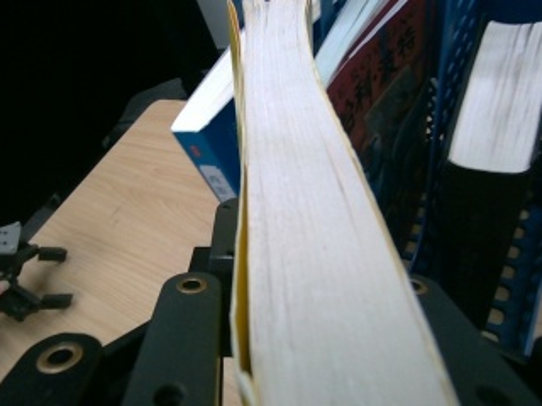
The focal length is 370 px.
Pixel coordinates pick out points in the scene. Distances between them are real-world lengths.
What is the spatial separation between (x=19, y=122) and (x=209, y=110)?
149.5 cm

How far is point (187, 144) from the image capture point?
0.255m

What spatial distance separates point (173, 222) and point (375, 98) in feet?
1.202

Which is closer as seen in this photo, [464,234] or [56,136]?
[464,234]

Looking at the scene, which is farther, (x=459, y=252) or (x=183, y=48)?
(x=183, y=48)

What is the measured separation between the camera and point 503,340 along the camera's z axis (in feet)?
1.066

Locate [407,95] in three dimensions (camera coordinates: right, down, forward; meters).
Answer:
(0.117, -0.093, 0.325)

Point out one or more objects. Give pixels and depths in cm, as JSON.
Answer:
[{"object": "black-spined book", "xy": [495, 153], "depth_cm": 19.8}]

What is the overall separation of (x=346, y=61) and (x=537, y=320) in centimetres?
28.5

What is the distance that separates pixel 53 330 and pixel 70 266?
0.107 metres

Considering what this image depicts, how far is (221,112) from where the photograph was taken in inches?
9.67

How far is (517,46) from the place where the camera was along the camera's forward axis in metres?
0.246

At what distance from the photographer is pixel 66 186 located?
66.57 inches

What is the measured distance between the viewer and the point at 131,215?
1.936 feet

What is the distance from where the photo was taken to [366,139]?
0.287 metres

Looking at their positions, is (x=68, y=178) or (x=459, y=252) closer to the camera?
(x=459, y=252)

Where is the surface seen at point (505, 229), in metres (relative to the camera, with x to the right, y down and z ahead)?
(0.134, 0.015, 0.219)

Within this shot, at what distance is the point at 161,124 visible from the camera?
734mm
